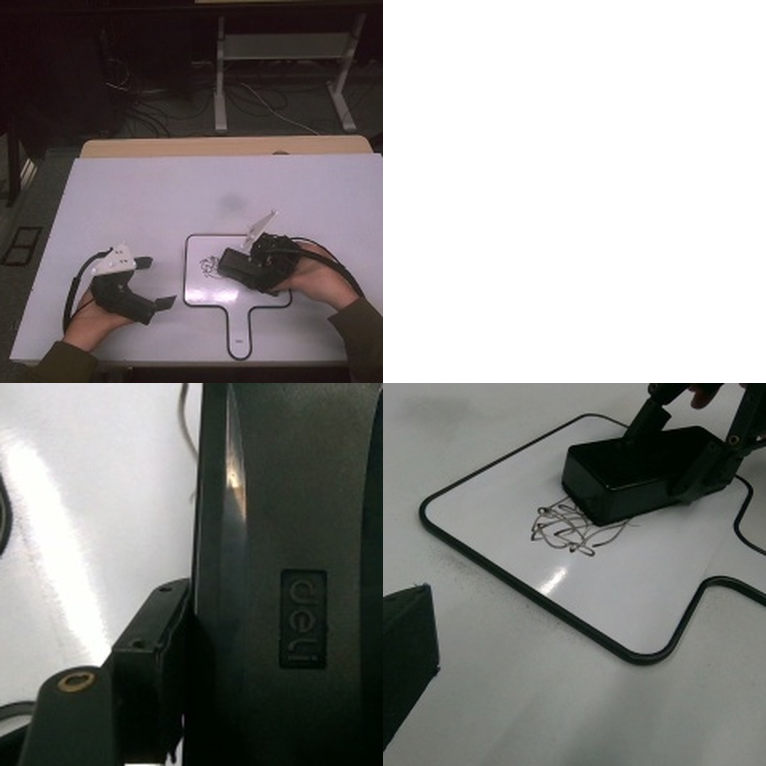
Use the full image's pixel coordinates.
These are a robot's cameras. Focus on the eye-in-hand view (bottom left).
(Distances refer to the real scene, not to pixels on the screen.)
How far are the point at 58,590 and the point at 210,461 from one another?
0.064 metres

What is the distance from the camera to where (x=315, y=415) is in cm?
8.1

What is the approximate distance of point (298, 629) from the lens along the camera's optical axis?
7.4 centimetres

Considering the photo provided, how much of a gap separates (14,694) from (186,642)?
68mm

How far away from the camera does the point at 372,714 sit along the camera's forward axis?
6.9 centimetres

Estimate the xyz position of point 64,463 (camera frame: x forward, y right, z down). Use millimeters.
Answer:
(130, -38, -34)

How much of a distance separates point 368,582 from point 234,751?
40mm

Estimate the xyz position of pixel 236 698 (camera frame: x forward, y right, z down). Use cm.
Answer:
(7.4, 0.9, 2.3)

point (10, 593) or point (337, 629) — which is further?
point (10, 593)

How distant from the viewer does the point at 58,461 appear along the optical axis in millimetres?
130

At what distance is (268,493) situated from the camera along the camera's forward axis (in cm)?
8.0

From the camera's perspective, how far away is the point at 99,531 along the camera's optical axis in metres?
0.124

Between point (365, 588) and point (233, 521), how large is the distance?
2.9 centimetres

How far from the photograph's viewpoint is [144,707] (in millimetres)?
63

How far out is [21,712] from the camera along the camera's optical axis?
11.9 centimetres

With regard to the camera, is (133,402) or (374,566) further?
(133,402)
